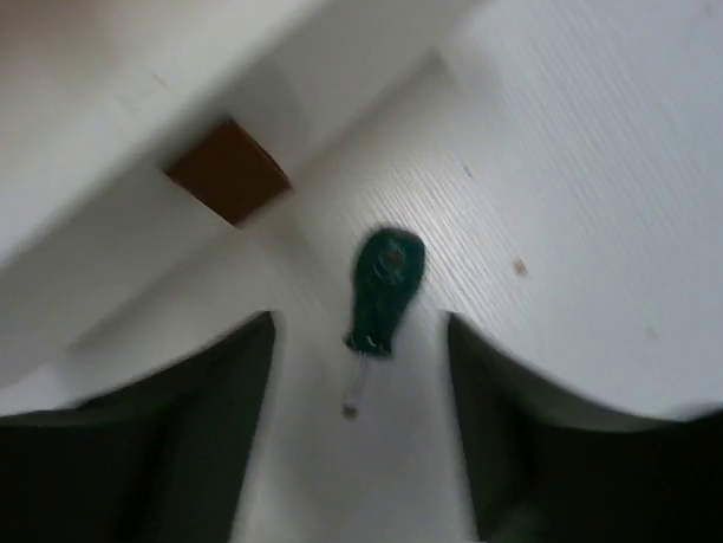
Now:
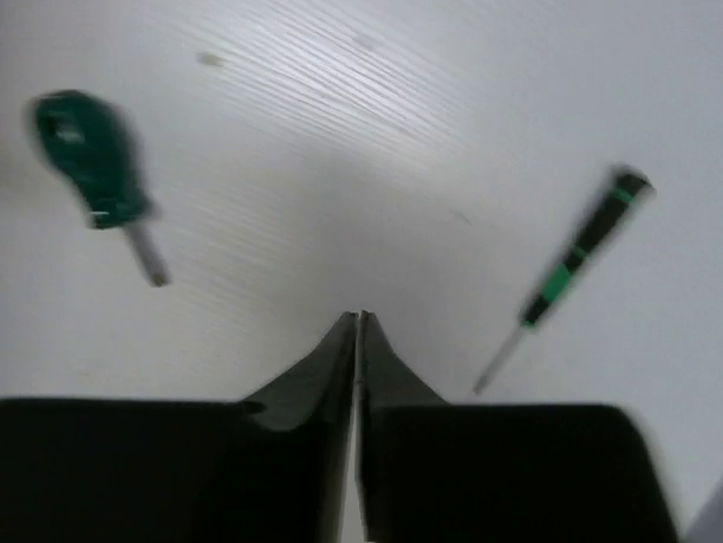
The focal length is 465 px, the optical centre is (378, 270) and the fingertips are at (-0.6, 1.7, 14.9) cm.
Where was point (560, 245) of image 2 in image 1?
out of view
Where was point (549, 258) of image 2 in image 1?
out of view
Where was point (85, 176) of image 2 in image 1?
[380, 307]
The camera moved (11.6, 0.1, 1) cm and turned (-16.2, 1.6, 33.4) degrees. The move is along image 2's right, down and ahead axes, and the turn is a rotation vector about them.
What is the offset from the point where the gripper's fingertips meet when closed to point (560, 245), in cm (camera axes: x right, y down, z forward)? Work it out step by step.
Same point in image 1: out of view, so can't triangulate
Depth by eye ≈ 25.2 cm
Right of the camera = (x − centre x) × depth ÷ focal length = (560 − 378) × 25.2 ÷ 465 = 9.9 cm
Down from the camera = (y − centre y) × depth ÷ focal length = (245 − 270) × 25.2 ÷ 465 = -1.4 cm
From the fingertips = (right, down, depth) − fingertips = (9.9, -1.4, 25.2) − (-0.6, 1.7, 14.9) = (10.5, -3.1, 10.3) cm
Between the fingers? no
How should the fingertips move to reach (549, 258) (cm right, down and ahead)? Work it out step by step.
Same point in image 1: out of view, so can't triangulate
Depth by eye ≈ 25.4 cm
Right of the camera = (x − centre x) × depth ÷ focal length = (549 − 378) × 25.4 ÷ 465 = 9.3 cm
Down from the camera = (y − centre y) × depth ÷ focal length = (258 − 270) × 25.4 ÷ 465 = -0.7 cm
From the fingertips = (right, down, depth) − fingertips = (9.3, -0.7, 25.4) − (-0.6, 1.7, 14.9) = (9.9, -2.4, 10.5) cm
Between the fingers? no
